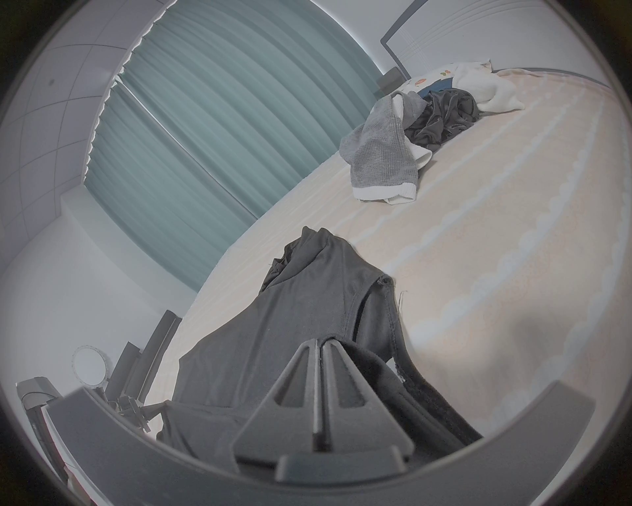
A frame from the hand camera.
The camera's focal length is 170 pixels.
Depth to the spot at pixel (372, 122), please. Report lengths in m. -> 0.242 metres.
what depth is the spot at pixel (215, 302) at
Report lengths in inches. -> 21.6 inches.
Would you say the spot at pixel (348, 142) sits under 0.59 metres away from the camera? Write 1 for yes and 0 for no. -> 1
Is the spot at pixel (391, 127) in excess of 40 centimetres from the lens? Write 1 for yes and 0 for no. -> 0
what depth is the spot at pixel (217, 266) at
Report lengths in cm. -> 121.3 centimetres.
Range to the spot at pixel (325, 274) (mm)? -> 229 millimetres.
